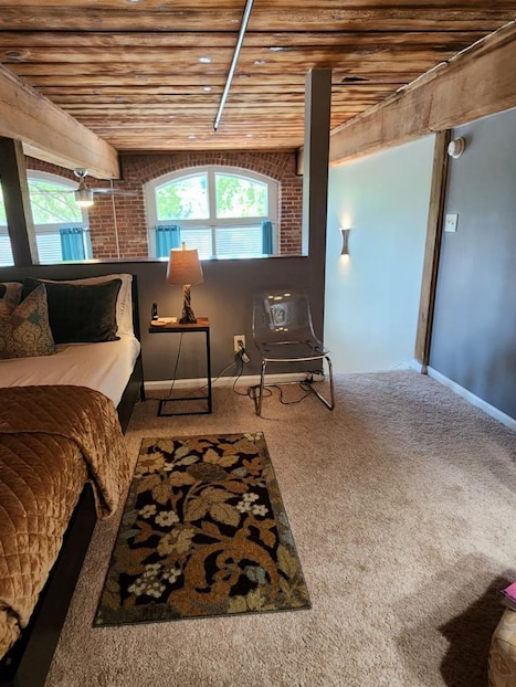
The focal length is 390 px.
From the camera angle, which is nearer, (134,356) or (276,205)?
(134,356)

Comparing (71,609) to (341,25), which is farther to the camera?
(341,25)

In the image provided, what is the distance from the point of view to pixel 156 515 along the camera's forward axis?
6.47 feet

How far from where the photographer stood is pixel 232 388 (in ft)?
10.8

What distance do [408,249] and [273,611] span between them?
3.43 m

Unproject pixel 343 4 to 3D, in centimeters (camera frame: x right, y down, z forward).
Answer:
(43, -172, 188)

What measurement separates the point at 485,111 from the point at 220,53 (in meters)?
1.73

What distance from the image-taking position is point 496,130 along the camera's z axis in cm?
264

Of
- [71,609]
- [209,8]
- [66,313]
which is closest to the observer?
[71,609]

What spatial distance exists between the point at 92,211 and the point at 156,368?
3.93 metres

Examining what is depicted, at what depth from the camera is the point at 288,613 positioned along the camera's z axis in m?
1.56

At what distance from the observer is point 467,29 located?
220 cm

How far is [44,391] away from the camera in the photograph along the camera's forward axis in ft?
5.82

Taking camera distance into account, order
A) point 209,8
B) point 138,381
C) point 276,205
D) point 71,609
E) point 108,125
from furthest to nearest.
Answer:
1. point 276,205
2. point 108,125
3. point 138,381
4. point 209,8
5. point 71,609

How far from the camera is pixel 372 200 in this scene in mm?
4646

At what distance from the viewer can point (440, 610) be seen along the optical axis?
5.28 feet

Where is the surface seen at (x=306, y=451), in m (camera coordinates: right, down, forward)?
(0.28, 0.64, 2.50)

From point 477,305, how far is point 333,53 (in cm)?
203

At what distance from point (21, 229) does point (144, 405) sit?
169cm

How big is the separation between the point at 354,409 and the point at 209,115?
10.4ft

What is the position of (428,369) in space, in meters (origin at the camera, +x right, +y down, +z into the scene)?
(1.49, 0.20, 3.68)

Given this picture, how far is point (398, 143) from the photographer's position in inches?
140

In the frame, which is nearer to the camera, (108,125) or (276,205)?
(108,125)
